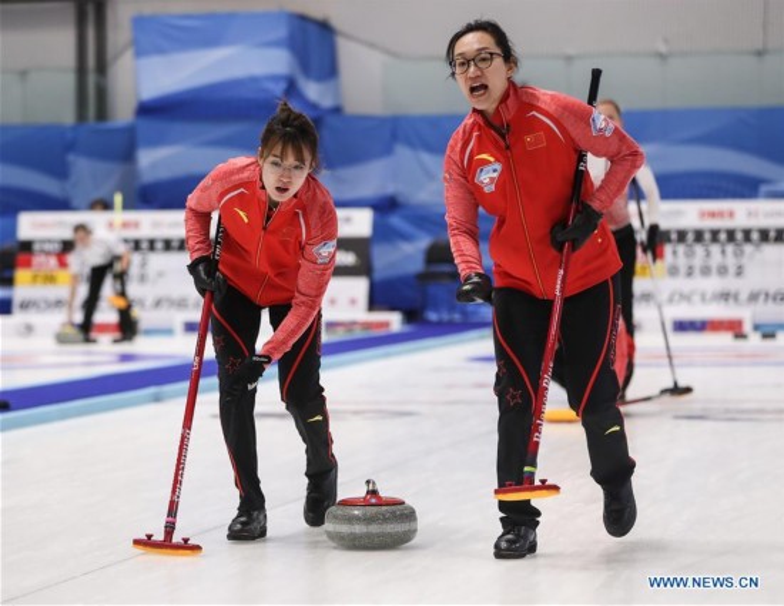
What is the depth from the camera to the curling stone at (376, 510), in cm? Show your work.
Edges: (325, 518), (417, 518)
True size parallel to the image plane ≈ 28.1 cm
Size in the image = 417 - 325 = 92 px
Focal length ≈ 2920 px
Distance from the camera = focal length × true size / size in the image = 2920 × 28.1 / 92 = 891.9 cm
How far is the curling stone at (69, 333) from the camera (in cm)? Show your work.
Edges: (54, 337), (83, 337)
True size parallel to the image plane ≈ 31.8 cm
Size in the image = 83 - 54 = 29 px
Distance from the camera = focal length × true size / size in the image = 2920 × 31.8 / 29 = 3201.9 cm
